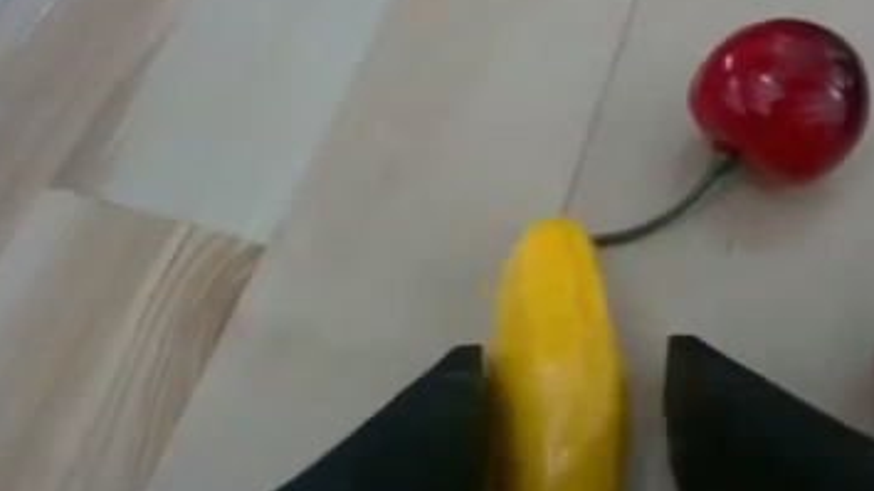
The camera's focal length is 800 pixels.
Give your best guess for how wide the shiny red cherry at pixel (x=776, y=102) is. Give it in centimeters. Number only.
2.4

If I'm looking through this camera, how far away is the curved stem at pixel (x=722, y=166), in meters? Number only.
0.123

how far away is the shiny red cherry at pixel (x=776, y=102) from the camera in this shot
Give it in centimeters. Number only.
11.2

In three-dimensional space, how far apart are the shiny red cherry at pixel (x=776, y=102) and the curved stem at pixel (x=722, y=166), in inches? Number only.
0.6

